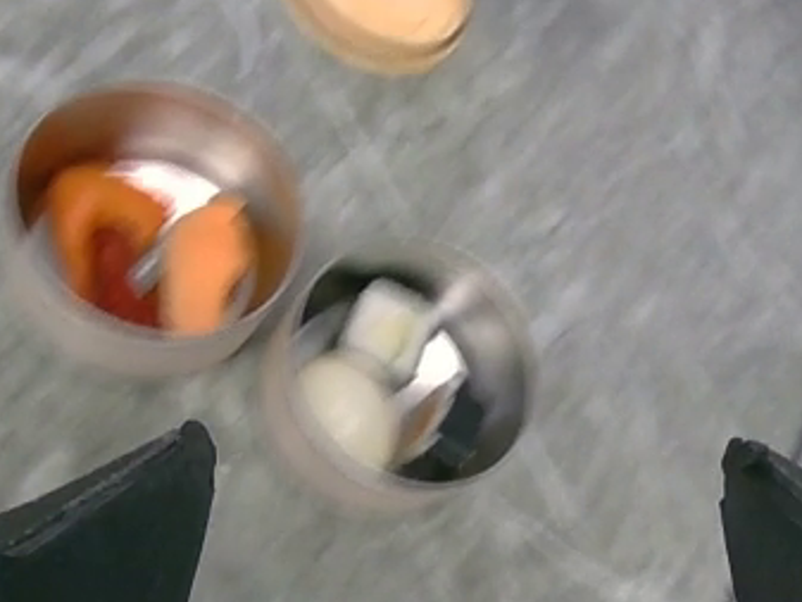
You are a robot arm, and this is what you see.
The distance from the camera to the orange-red chunks is 40.6 cm.
Edge to edge, the orange-red chunks span 3.8 cm.
The whitish ball at (343, 408) and the orange-red chunks at (208, 262) sit about 8.8 cm from each other.
